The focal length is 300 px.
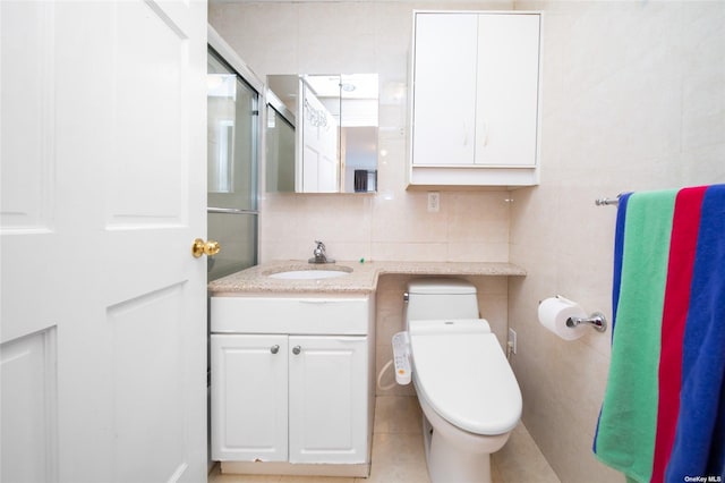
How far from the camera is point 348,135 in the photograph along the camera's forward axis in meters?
1.74

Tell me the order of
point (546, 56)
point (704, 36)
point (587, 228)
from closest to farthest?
1. point (704, 36)
2. point (587, 228)
3. point (546, 56)

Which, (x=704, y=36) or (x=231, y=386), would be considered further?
(x=231, y=386)

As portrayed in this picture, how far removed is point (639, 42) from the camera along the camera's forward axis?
0.88m

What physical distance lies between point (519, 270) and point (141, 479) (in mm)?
1653

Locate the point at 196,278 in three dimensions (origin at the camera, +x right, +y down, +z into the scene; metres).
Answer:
(-0.51, 0.11, 0.93)

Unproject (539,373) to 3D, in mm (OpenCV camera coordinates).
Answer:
(832, 620, 1417)

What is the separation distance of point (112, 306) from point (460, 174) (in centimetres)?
142

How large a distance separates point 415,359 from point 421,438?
0.57 m

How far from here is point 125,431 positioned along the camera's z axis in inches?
26.8

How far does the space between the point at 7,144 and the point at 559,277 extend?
160cm

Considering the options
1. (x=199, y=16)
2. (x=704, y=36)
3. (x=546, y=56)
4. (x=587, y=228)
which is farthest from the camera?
(x=546, y=56)

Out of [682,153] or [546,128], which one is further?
[546,128]

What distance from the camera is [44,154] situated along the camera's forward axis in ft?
1.65

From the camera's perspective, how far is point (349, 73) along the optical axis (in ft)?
5.82

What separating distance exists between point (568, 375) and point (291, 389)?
1096mm

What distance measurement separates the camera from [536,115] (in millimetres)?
1438

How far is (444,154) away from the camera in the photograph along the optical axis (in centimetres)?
148

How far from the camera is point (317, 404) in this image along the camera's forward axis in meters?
1.19

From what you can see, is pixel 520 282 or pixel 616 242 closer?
pixel 616 242

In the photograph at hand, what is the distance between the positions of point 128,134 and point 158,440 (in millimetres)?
761

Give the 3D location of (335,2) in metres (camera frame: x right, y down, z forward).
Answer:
(-0.16, -1.39, 1.76)

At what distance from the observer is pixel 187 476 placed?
902mm
